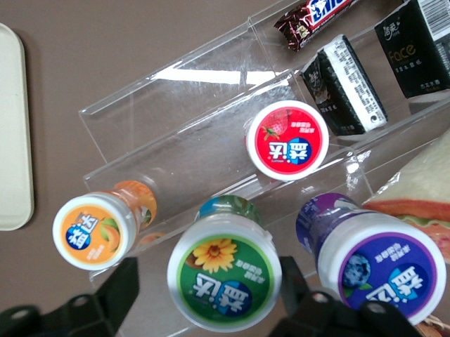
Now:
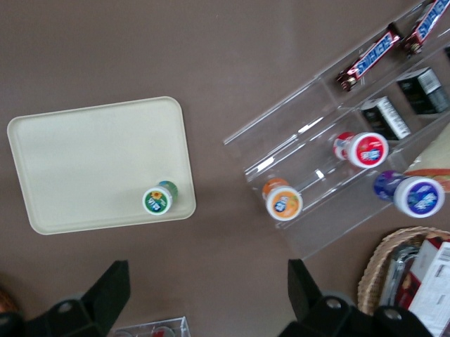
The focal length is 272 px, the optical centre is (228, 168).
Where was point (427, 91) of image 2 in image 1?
[430, 37]
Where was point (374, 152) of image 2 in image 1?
[298, 147]
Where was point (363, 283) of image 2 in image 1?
out of view
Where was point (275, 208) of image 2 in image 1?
[69, 239]
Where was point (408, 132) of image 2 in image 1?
[380, 118]
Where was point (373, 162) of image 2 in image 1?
[296, 168]
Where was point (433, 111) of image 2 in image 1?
[438, 86]
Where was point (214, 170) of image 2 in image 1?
[69, 158]
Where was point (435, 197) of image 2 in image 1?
[419, 281]
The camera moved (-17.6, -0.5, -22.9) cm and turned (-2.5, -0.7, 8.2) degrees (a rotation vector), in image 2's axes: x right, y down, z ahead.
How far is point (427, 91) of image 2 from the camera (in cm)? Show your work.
Same point in image 1: (430, 37)
Lens distortion: small
Without the rotation = (430, 37) rotated by (2.5, 0.7, -8.2) degrees = (418, -8)
Parallax in y = -8 - 91 = -99 px
Pixels from centre = -8 - 168 = -176 px
Depth = (focal length * move down - pixels from centre * move ahead) / parallax = (272 * (-0.5) - (-176) * (-22.9)) / (-99) = (-136 - 4030.4) / (-99) = -4166.4 / (-99) = 42.1 cm
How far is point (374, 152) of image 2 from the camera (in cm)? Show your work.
Same point in image 1: (298, 147)
Lens distortion: small
Without the rotation = (298, 147) rotated by (2.5, 0.7, -8.2) degrees = (297, 125)
Parallax in x = 297 - 374 = -77 px
Pixels from centre = 297 - 228 = 69 px
Depth = (focal length * move right - pixels from centre * move ahead) / parallax = (272 * (-17.6) - 69 * (-22.9)) / (-77) = (-4787.2 - (-1580.1)) / (-77) = -3207.1 / (-77) = 41.7 cm
